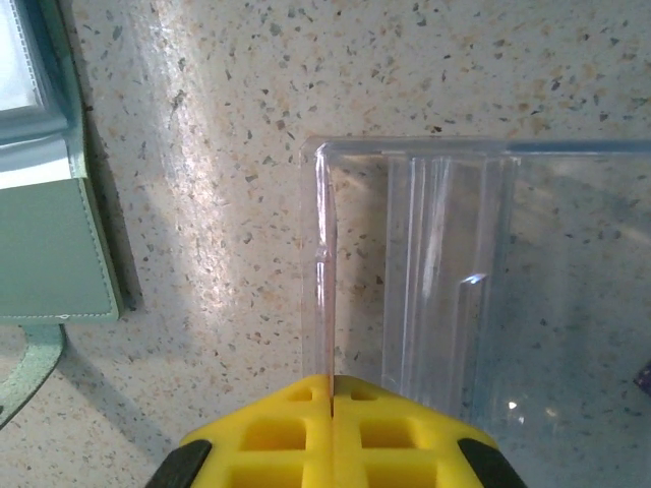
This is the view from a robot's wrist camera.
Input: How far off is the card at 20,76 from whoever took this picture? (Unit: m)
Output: 0.136 metres.
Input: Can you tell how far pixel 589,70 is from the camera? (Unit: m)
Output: 0.109 metres.
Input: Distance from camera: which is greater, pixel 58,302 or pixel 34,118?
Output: Pixel 58,302.
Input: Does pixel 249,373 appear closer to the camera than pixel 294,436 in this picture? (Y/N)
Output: N.
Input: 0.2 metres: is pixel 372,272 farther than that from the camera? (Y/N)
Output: N.
